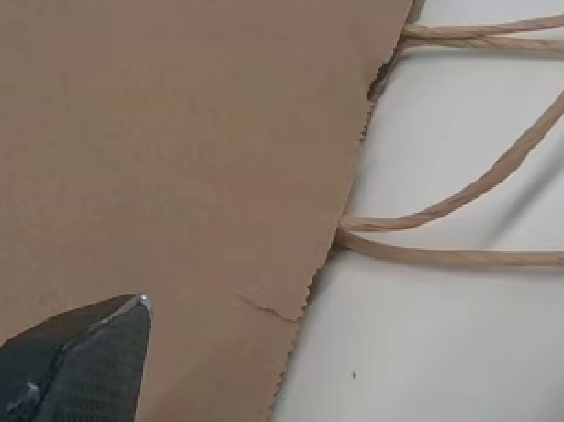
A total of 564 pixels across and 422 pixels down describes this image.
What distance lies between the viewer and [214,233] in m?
0.144

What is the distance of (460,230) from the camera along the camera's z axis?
158 millimetres

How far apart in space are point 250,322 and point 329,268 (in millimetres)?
25

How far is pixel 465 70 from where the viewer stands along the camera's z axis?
198 mm

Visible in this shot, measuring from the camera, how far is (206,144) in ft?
0.514

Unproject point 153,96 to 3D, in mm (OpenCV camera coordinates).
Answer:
(-27, -25, 162)

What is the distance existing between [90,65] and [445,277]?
0.294ft

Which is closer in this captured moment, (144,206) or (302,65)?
(144,206)

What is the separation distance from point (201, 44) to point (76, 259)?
6.6cm

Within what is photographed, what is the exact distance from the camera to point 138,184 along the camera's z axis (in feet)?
0.481

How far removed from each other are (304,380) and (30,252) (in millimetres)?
55

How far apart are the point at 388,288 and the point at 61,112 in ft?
0.251

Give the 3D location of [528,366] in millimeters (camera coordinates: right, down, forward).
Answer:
(47, 30, 132)

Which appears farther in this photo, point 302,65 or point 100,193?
point 302,65

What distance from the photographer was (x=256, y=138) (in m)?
0.161

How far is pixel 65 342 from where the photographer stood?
0.077m

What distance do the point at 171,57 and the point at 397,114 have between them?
59mm

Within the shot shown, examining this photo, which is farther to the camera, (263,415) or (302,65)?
(302,65)

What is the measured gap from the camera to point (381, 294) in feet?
0.483

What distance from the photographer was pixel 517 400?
12.8 centimetres

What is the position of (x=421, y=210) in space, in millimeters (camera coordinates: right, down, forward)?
(32, 0, 161)
